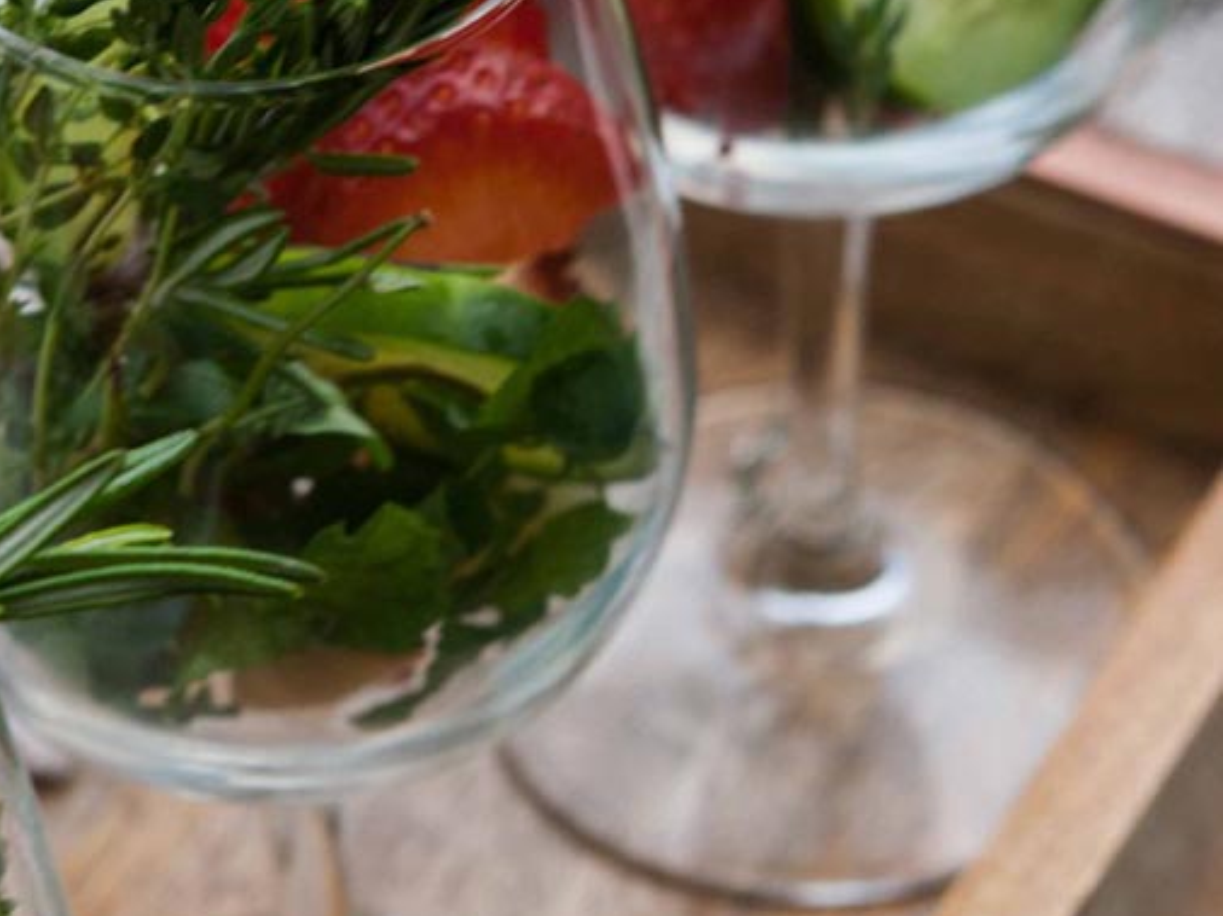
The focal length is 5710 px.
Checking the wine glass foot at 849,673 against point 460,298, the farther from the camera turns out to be the wine glass foot at 849,673.
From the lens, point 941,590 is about 70.9cm away.
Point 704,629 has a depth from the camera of 70.6cm.
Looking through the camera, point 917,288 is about 72.3cm away.
